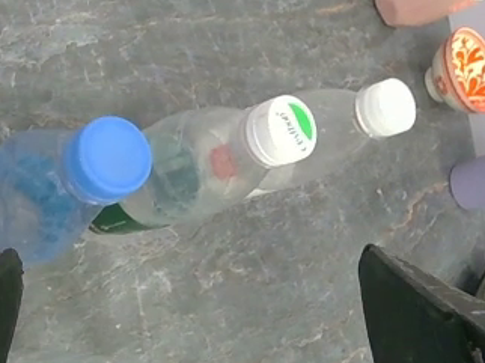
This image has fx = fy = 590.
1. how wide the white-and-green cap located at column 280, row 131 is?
36 mm.
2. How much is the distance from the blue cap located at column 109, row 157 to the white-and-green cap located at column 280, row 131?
88 mm.
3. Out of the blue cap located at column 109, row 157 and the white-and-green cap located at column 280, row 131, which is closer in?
The blue cap.
